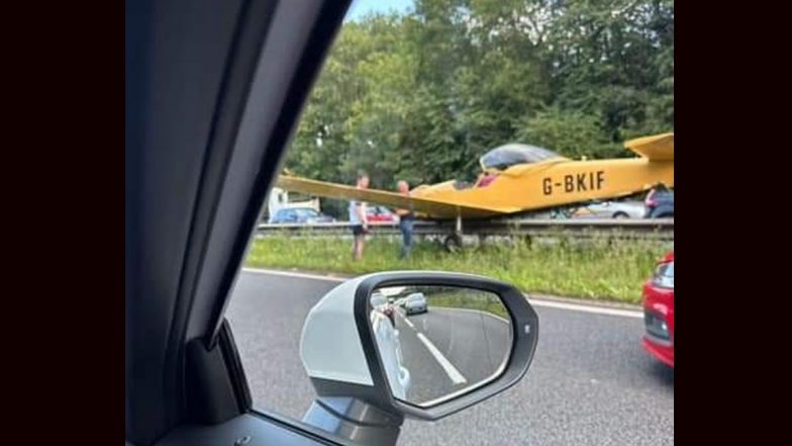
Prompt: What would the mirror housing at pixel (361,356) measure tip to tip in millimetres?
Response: 243mm

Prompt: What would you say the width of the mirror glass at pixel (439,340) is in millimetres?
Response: 143mm

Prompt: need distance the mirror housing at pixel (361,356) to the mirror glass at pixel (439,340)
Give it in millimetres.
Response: 85mm

